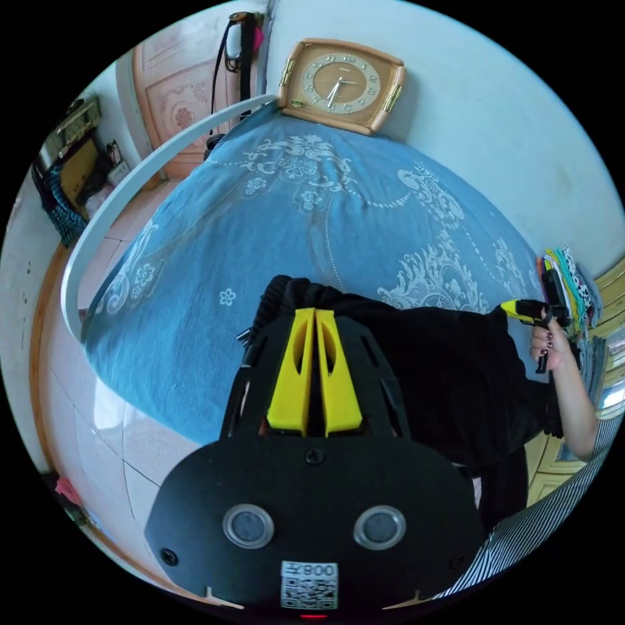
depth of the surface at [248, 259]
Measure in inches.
Somewhere near 13.3 in.

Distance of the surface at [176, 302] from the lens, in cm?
28.7 cm or so.

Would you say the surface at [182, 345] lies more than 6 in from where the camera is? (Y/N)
Y

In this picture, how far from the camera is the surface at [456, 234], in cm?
That's 49.4 cm.

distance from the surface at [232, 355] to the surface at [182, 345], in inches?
Roughly 3.8 in in a straight line.

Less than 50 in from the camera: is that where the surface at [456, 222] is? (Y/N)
Y

